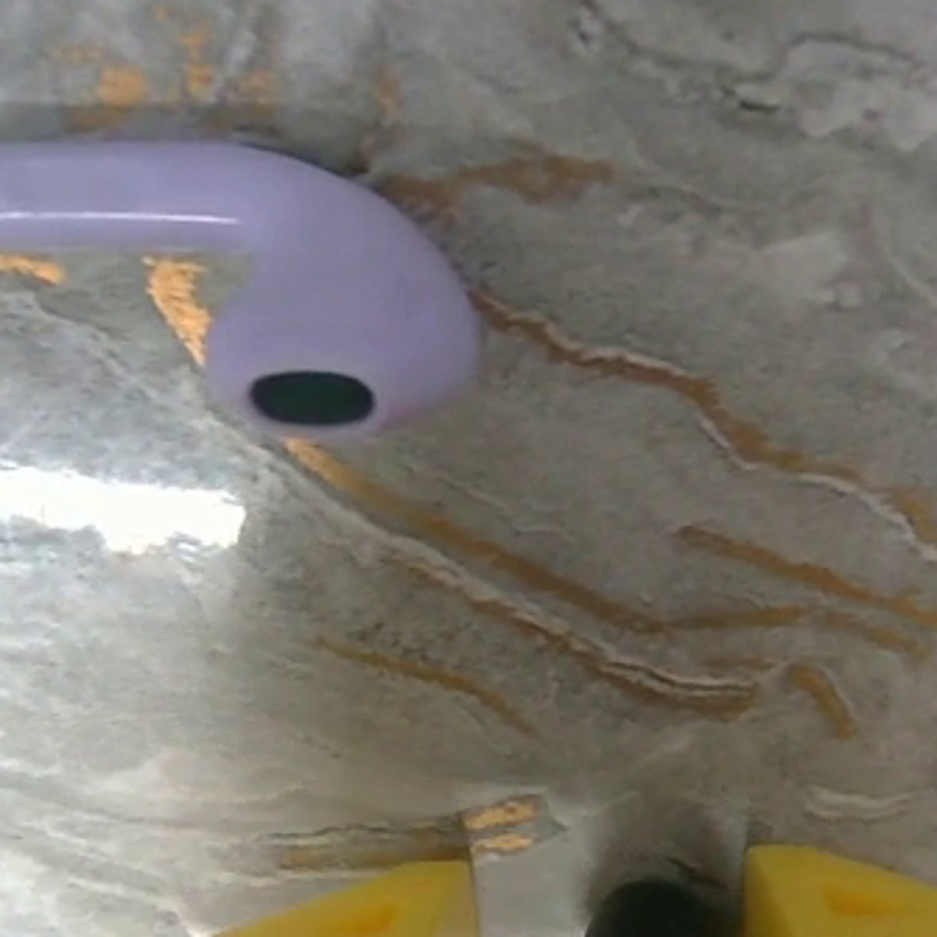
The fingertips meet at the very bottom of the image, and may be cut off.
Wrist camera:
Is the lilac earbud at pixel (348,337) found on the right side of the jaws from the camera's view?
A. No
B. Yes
A
